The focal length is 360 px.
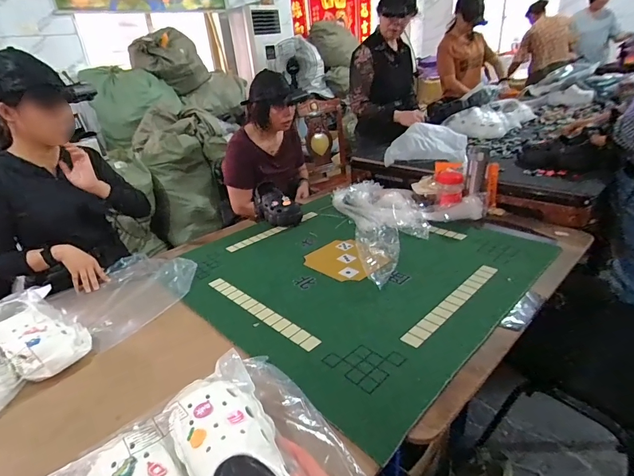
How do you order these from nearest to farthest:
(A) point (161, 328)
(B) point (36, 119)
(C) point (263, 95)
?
1. (A) point (161, 328)
2. (B) point (36, 119)
3. (C) point (263, 95)

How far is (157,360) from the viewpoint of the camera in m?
0.759

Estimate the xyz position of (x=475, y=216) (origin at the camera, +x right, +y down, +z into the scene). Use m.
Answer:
(0.600, -0.082, 1.390)

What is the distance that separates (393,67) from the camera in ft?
6.815

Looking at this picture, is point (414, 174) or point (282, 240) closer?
point (282, 240)

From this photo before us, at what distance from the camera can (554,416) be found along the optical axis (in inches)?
53.61

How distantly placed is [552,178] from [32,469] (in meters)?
1.713

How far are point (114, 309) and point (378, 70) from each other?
1.815 m

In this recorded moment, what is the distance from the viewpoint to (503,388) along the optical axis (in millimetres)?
1465

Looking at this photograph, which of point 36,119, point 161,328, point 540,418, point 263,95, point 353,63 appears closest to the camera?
point 161,328

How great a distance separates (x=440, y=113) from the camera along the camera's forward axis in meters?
2.472

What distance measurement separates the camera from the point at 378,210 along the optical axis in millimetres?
1416

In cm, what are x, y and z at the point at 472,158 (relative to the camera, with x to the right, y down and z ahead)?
(59.4, -30.5, 140.1)

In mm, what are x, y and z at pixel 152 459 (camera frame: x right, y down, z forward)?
(-208, 278, 443)

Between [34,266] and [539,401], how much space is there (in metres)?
1.805

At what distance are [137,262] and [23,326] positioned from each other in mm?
444

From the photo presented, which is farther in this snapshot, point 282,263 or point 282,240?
point 282,240

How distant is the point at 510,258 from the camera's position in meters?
1.148

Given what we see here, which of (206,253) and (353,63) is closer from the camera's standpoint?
(206,253)

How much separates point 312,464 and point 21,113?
1178 mm

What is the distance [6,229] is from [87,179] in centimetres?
30.2

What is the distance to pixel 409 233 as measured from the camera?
4.196ft

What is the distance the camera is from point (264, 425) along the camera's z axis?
0.504 meters
